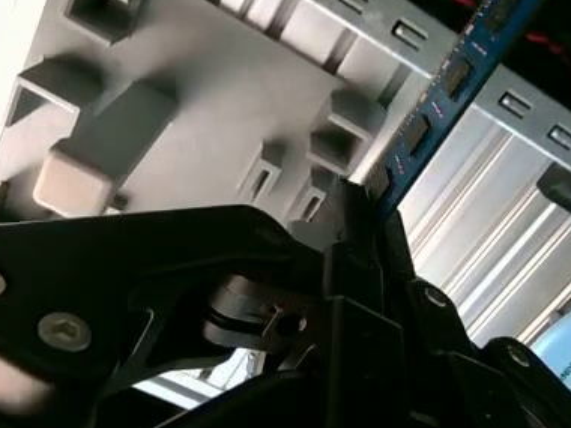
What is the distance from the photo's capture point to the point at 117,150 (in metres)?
0.278

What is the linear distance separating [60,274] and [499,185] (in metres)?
0.359

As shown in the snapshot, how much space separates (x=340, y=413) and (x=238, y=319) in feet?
0.134

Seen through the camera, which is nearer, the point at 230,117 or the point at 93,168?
the point at 93,168

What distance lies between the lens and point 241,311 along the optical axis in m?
0.113

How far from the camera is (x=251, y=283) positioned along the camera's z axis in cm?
10.9

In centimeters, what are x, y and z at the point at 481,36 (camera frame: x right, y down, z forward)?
(4.6, -4.2, 14.2)

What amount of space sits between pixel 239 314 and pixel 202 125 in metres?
0.284

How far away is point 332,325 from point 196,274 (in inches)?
0.98

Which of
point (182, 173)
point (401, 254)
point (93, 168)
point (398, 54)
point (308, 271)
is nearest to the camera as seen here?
point (308, 271)

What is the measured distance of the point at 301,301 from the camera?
0.114 m

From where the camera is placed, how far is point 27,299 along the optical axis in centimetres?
7.9

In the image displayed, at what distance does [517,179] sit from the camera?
15.54 inches

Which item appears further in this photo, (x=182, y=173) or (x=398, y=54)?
(x=182, y=173)

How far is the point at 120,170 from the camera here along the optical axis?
10.41 inches

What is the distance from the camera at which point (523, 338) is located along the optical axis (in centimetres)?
45.2

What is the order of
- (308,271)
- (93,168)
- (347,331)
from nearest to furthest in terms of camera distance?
(347,331)
(308,271)
(93,168)

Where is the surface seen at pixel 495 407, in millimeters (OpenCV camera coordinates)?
(33, 30, 90)

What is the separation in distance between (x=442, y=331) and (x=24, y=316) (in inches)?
3.02

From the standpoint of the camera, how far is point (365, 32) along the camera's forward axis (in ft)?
0.640

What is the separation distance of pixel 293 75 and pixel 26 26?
0.161 metres

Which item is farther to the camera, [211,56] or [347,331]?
[211,56]

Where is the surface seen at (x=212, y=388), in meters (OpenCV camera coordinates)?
(-0.061, 0.146, 0.492)
